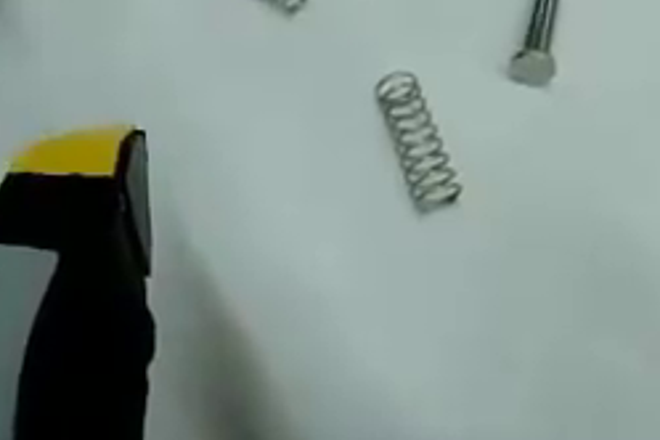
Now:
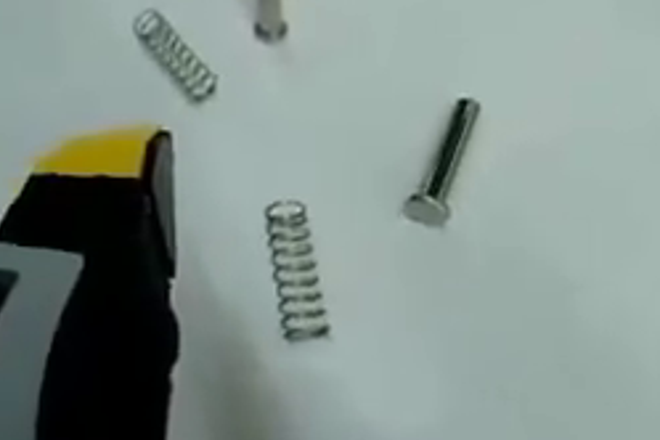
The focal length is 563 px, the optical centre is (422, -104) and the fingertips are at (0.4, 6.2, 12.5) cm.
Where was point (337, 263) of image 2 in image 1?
[455, 127]
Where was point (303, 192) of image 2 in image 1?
[410, 67]
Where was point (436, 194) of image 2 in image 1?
[539, 48]
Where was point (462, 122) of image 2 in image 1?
out of view
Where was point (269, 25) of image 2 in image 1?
out of view
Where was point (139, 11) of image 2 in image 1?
out of view
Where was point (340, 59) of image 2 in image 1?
out of view
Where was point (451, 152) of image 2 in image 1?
[544, 13]
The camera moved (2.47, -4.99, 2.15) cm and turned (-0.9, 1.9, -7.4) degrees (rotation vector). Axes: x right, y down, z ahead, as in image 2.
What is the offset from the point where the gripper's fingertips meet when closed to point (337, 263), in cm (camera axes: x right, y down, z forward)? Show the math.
In image 1: (455, 127)
Lens distortion: too large to triangulate
Estimated depth ≈ 16.7 cm
Right of the camera ≈ -3.0 cm
Down from the camera ≈ 13.0 cm
From the fingertips = (right, down, depth) − fingertips = (-3.0, 13.0, 16.7) − (0.4, 6.2, 12.5) = (-3.4, 6.8, 4.2) cm
Is that point where the fingertips would close? no
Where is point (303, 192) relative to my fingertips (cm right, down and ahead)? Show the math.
In image 1: (410, 67)
Lens distortion: too large to triangulate
Estimated depth ≈ 19.0 cm
Right of the camera ≈ -4.6 cm
Down from the camera ≈ 11.3 cm
From the fingertips = (right, down, depth) − fingertips = (-4.6, 11.3, 19.0) − (0.4, 6.2, 12.5) = (-5.0, 5.1, 6.5) cm
Is that point where the fingertips would close? no
